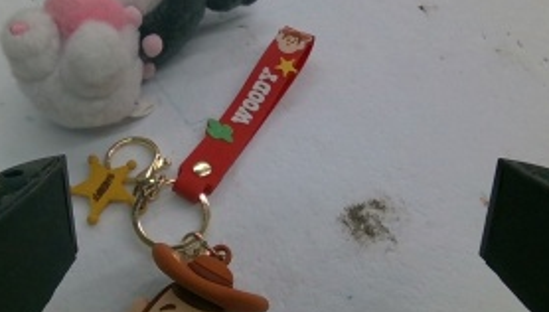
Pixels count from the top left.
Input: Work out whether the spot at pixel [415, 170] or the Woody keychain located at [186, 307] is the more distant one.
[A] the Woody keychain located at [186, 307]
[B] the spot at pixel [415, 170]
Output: [B]
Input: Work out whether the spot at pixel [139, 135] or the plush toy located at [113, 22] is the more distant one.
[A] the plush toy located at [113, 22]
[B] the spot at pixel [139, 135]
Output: [B]
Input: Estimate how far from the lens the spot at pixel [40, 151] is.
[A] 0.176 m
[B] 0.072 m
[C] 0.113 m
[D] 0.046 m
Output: [A]
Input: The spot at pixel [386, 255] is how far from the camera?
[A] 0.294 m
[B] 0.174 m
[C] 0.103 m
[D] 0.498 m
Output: [B]
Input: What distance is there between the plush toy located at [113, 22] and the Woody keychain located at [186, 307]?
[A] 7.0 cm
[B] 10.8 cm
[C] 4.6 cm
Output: [B]
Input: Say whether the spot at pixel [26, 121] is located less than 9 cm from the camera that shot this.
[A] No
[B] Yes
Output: [A]
